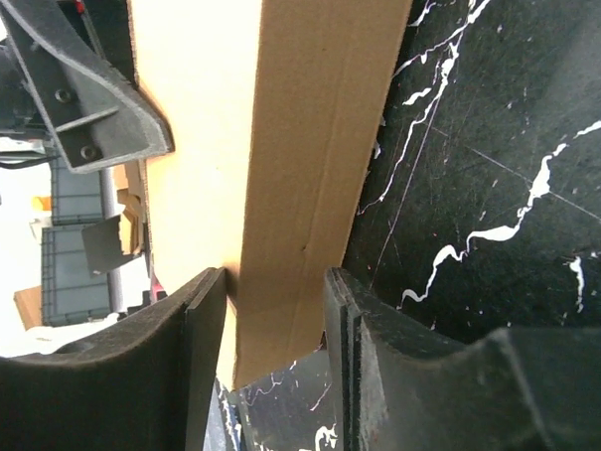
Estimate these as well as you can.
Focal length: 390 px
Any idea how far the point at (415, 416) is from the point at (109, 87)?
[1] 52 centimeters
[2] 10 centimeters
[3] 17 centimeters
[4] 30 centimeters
[3] 17 centimeters
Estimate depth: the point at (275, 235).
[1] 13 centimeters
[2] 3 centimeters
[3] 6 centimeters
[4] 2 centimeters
[1] 13 centimeters
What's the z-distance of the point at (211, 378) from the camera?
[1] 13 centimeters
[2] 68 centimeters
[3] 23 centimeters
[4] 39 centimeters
[1] 13 centimeters
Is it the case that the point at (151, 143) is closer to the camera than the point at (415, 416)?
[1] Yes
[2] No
[2] No
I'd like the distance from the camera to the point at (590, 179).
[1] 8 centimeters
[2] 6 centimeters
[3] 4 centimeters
[1] 8 centimeters
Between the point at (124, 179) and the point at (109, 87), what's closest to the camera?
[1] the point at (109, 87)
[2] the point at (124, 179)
[1] the point at (109, 87)
